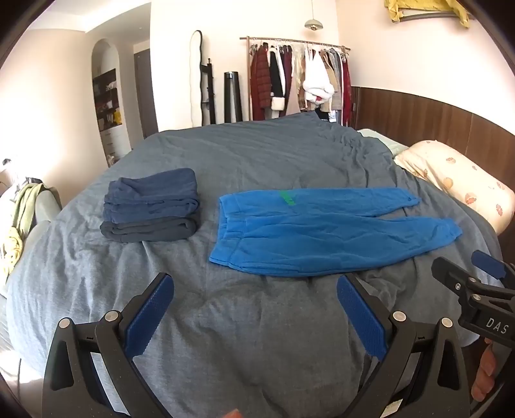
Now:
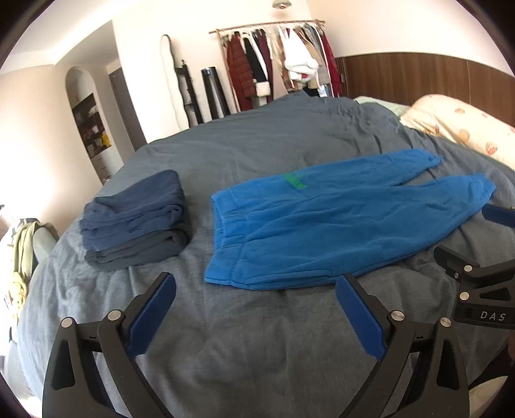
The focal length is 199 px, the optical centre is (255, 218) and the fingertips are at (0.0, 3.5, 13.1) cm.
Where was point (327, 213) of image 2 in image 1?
[307, 228]
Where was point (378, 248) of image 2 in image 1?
[338, 259]
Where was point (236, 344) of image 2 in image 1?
[228, 303]
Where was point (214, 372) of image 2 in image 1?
[210, 322]
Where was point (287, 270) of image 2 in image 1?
[270, 262]
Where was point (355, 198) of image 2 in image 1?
[331, 221]
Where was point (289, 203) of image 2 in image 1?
[280, 215]
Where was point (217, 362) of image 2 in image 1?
[213, 314]
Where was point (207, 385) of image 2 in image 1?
[203, 330]
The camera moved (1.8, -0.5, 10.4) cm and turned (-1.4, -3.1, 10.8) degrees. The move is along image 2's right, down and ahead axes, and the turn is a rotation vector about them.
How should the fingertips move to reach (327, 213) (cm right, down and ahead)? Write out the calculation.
Match in image 1: (307, 228)
Lens distortion: small
Without the rotation = (307, 228) rotated by (1.4, 3.1, -10.8) degrees = (319, 212)
Shift in x = 319 - 327 = -8 px, too small to triangulate
Depth: about 29.1 cm
Right of the camera: about 11.1 cm
Down from the camera: about -0.8 cm
Offset = (right, down, depth) - fingertips = (11.1, -0.8, 29.1) - (0.0, 3.5, 13.1) = (11.1, -4.3, 16.0) cm
Between the fingers? no
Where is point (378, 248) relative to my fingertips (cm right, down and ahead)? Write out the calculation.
Match in image 1: (338, 259)
Lens distortion: too large to triangulate
Depth: about 22.4 cm
Right of the camera: about 16.3 cm
Down from the camera: about 3.9 cm
Offset = (right, down, depth) - fingertips = (16.3, 3.9, 22.4) - (0.0, 3.5, 13.1) = (16.3, 0.4, 9.3) cm
Between the fingers? no
